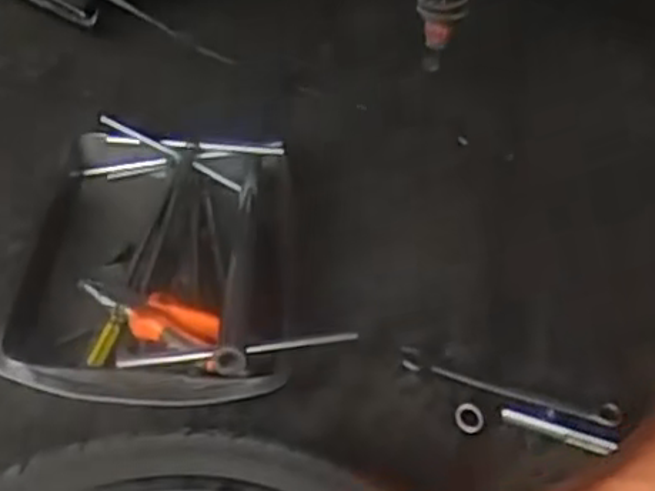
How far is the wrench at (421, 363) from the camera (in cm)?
74.7
